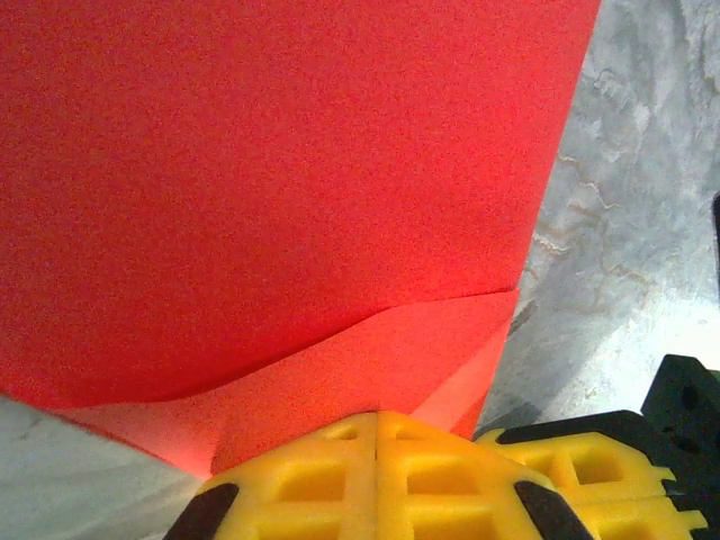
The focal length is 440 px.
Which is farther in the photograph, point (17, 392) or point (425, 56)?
point (425, 56)

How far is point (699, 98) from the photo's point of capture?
153 millimetres

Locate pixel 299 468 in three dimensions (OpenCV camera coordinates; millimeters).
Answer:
(-11, 32, 71)

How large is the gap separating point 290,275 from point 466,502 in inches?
1.58

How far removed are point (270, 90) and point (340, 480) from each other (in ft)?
0.195

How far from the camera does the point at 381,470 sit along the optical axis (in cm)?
6.6

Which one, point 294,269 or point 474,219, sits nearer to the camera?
point 294,269

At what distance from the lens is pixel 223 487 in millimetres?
63

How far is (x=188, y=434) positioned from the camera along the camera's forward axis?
0.207ft

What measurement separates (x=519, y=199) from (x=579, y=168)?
0.090 ft

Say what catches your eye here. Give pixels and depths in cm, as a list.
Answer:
- paper (282, 169): 6.1 cm

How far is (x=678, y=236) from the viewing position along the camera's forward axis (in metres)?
0.191

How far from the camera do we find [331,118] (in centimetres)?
6.3

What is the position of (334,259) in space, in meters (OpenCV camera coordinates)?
(-0.005, -0.002, 0.072)

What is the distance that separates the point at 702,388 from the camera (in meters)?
0.117

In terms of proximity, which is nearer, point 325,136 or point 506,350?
point 325,136

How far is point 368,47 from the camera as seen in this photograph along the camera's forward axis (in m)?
0.063

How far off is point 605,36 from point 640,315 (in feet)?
0.435
